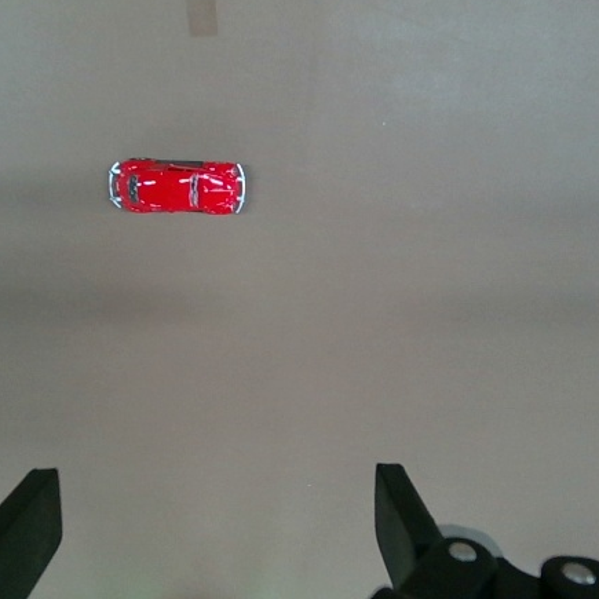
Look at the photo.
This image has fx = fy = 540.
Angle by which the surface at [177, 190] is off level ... 2 degrees
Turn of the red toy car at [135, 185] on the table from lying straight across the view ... 4 degrees
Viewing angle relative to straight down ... 21 degrees
